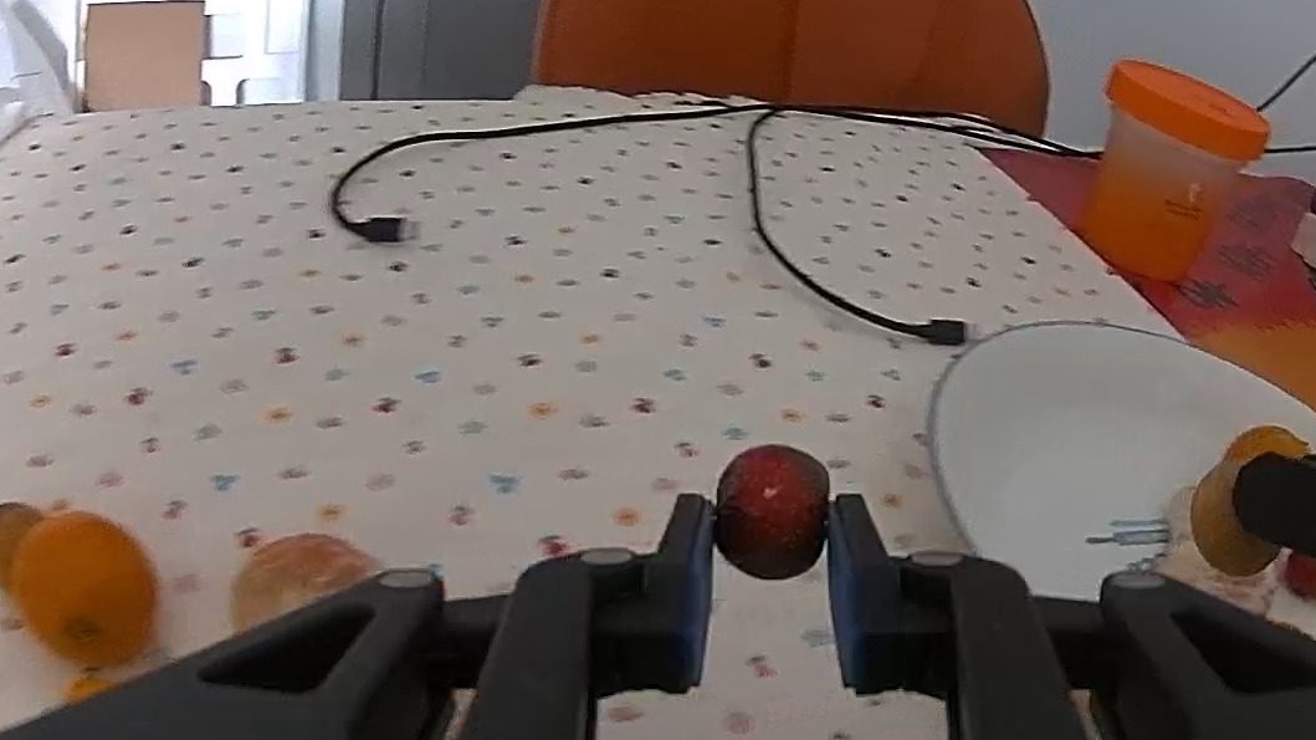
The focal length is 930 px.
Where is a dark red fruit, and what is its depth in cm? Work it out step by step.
Location: (769, 490)
Edges: (769, 579), (774, 446)
Apparent size = √((774 - 769)² + (579 - 446)²) = 133 px
Actual size ≈ 2.1 cm
Depth = focal length × actual size / apparent size = 930 × 2.1 / 133 = 14.7 cm
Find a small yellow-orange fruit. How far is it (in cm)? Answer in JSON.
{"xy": [86, 586], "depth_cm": 16.3}
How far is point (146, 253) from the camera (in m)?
0.321
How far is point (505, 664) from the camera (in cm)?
7.7
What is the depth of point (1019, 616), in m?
0.088
